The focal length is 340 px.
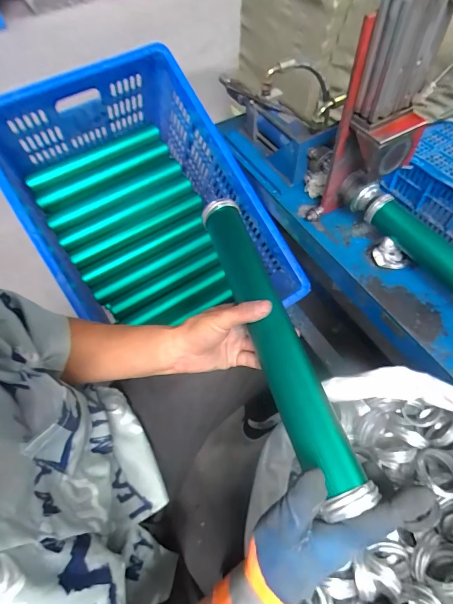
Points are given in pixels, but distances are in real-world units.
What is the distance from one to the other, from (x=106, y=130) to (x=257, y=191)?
1.660ft

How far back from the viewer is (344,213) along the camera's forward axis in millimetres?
698

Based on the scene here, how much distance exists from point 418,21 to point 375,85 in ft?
0.245

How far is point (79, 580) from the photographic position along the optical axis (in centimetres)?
27.9

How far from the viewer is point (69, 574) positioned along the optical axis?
27.5cm

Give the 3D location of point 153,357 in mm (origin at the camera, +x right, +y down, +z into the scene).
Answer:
(-84, 64, 392)

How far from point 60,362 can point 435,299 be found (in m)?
0.572

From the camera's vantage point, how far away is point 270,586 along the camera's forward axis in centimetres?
28.2

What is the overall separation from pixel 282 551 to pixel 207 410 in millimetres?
298

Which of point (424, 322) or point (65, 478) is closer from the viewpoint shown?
point (65, 478)

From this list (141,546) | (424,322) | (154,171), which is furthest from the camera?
(154,171)

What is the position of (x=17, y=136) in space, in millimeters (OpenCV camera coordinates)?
(-491, -390, 796)

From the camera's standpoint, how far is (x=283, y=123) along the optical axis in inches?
28.53

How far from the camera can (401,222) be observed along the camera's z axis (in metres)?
0.580

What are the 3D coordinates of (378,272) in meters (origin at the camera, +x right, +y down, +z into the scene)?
(0.268, -0.051, 0.595)

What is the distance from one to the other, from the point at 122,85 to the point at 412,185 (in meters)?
0.854

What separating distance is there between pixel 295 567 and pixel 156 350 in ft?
0.786

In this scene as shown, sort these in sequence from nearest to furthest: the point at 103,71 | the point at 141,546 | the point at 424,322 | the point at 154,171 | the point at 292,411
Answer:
the point at 292,411 < the point at 141,546 < the point at 424,322 < the point at 103,71 < the point at 154,171

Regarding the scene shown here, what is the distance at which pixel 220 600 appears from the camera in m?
0.294

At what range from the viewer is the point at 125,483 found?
466 mm

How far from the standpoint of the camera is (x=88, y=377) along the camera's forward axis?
1.337 feet

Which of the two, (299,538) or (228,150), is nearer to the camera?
(299,538)

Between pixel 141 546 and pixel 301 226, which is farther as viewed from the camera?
pixel 301 226
